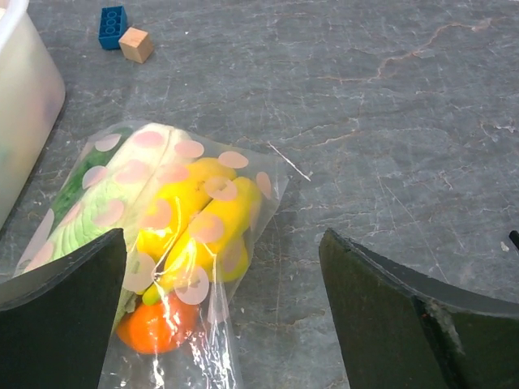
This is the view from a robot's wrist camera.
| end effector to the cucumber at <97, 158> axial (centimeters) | 14.2 |
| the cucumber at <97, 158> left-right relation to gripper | left |
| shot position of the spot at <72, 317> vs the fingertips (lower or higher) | lower |
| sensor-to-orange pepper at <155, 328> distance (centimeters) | 23.8 |
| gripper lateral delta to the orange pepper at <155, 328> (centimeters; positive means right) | -4.7 |
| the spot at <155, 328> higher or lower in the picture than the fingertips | lower |
